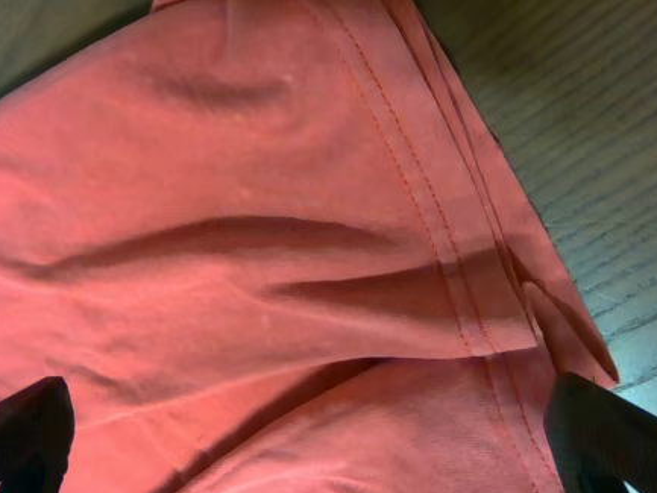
quick check: the spot at x=141, y=193 or the spot at x=457, y=395 closer to cam? the spot at x=457, y=395
depth of the spot at x=187, y=108
Measure in cm. about 16.3 cm
Work out how far the spot at x=110, y=17 is from the camera's viewpoint. Measure in cm. about 16.5 cm
Compare the depth of the spot at x=598, y=0 and the spot at x=354, y=331; which is closer to the camera? the spot at x=598, y=0
The spot at x=166, y=113 is how far from the camera? Measure in cm. about 16.5 cm
What's the spatial distance between the spot at x=457, y=395 and the spot at x=141, y=193? Measure in cm. about 12.9 cm
Give the 3D distance separating the spot at x=166, y=113 and the spot at x=187, y=108. Measure in cm. about 0.8 cm
